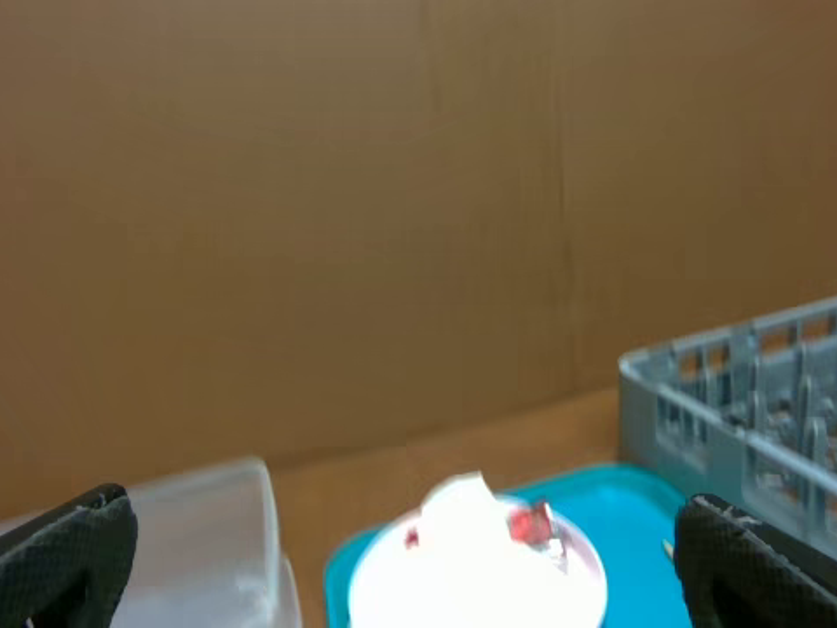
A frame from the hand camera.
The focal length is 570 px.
### Quick one: gripper-relative move to the plate near (459, 585), all three components in millimetres?
right: 38 millimetres, down: 285 millimetres and forward: 213 millimetres

